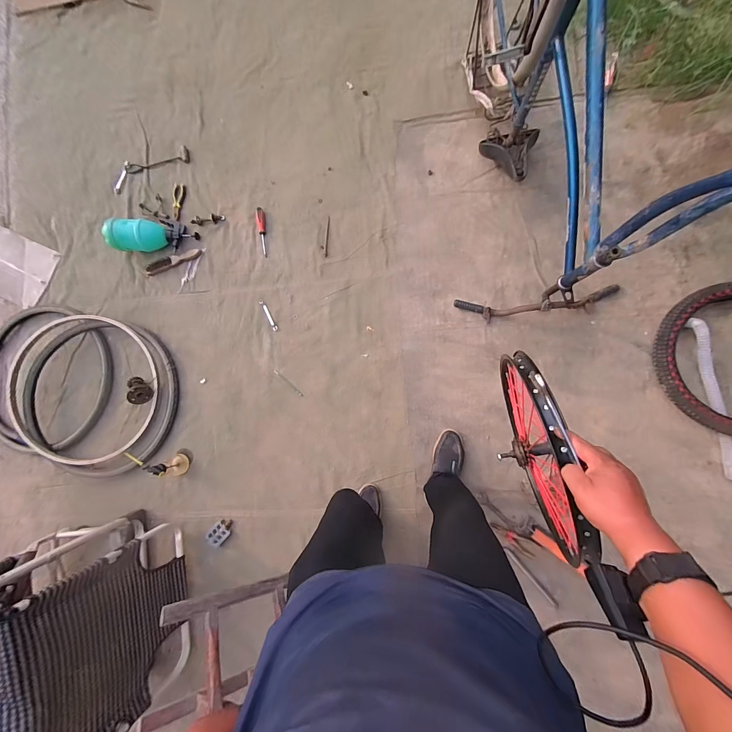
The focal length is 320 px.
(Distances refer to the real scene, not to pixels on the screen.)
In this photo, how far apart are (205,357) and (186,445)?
356 mm

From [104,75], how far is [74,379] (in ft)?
4.166

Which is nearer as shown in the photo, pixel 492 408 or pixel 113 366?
pixel 492 408

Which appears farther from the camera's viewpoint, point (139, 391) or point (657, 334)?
point (139, 391)

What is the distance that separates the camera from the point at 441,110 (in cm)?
122.4

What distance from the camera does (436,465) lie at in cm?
110.2

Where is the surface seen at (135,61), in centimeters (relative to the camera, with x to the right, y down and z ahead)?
(-95.0, -125.7, 131.0)

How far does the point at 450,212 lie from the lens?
3.881ft

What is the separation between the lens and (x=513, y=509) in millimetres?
1091

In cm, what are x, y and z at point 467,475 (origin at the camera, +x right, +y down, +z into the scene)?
(36.1, 38.9, 112.7)

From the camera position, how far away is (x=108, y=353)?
1.293 metres

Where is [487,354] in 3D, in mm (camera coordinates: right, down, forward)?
(446, -43, 1166)

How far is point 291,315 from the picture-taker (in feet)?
4.134

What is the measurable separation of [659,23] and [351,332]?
151.0cm

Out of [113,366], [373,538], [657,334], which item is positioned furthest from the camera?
[113,366]

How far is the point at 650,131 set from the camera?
1.152 m

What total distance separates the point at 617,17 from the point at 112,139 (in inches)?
77.27

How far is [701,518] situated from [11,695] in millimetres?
1951

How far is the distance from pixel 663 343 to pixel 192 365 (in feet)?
5.585

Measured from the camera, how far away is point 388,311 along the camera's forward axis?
120.9 centimetres

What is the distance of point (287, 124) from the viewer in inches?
50.11

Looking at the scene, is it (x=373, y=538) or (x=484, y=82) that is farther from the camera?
(x=484, y=82)

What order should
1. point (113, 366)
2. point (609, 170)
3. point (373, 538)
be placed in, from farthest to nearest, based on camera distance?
point (113, 366), point (609, 170), point (373, 538)
